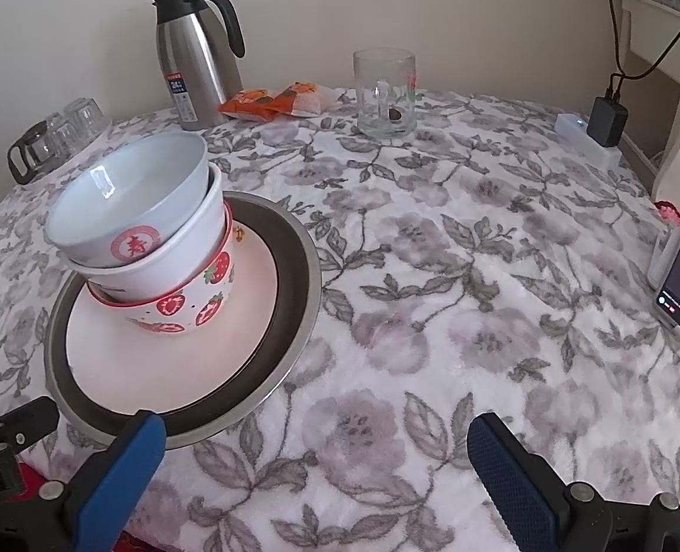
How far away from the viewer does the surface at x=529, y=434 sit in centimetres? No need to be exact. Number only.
21
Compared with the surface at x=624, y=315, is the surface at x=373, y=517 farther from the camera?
no
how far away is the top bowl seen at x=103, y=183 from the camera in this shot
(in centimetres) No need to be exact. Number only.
22
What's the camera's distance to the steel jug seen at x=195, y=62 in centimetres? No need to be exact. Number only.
48
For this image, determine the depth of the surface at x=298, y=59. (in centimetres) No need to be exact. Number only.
60
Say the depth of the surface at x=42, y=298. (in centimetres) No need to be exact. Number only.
35
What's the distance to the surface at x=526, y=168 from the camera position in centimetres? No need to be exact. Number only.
41
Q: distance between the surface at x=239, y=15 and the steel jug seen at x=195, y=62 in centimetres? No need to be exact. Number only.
16
